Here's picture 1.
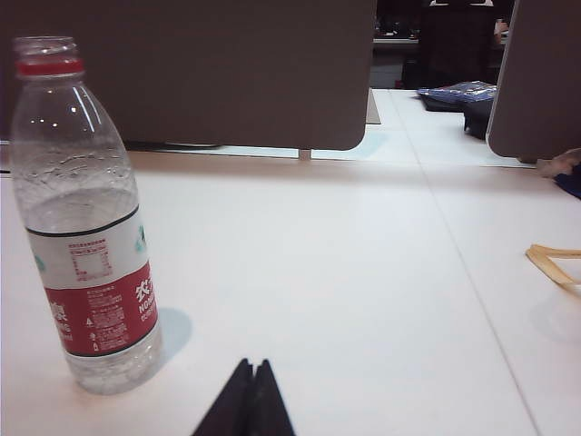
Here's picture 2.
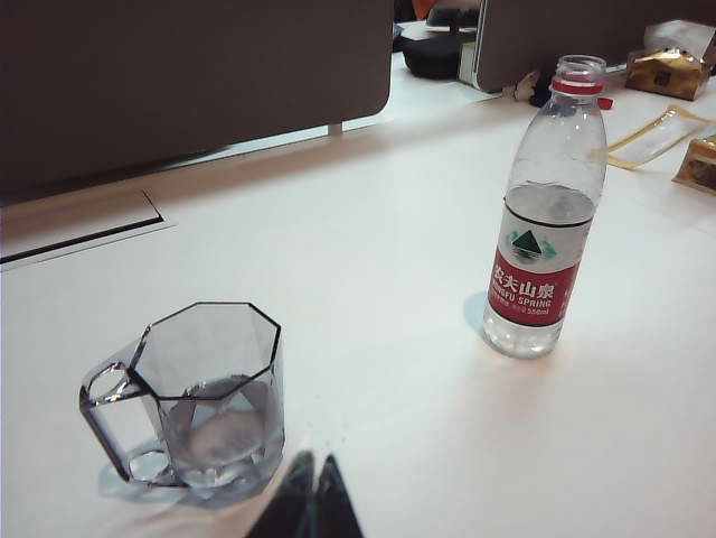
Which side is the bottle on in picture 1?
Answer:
left
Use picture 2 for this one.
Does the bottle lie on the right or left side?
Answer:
right
